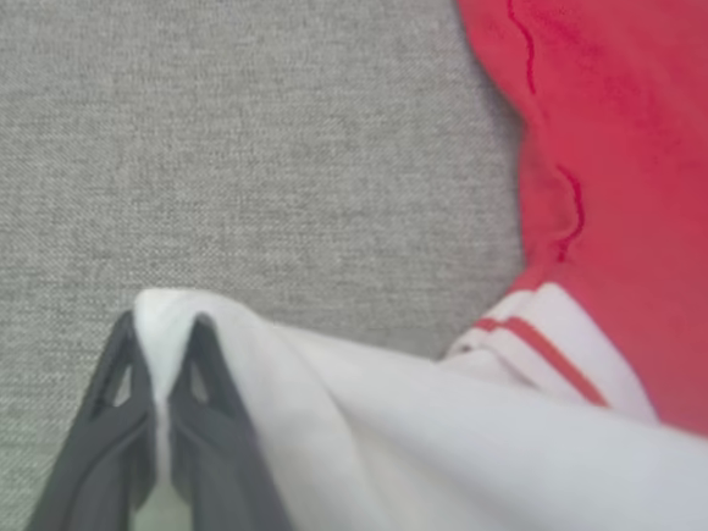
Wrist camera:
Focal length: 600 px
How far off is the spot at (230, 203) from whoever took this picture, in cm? 12.8 cm.
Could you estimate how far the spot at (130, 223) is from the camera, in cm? Roughly 12.2 cm.
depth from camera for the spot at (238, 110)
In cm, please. Close to 14.3 cm.
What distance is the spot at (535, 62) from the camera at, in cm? Somewhere near 15.8 cm.
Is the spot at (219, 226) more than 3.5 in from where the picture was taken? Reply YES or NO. YES
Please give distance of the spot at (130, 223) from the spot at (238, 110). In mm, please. They're about 41 mm apart.
